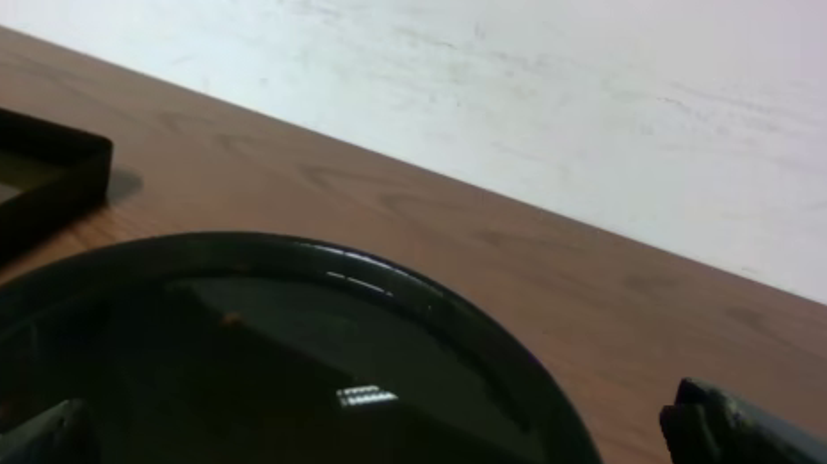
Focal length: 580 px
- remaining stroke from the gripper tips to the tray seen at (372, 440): 6.4 in
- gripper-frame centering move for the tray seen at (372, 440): right by 0.1 in, down by 6.4 in
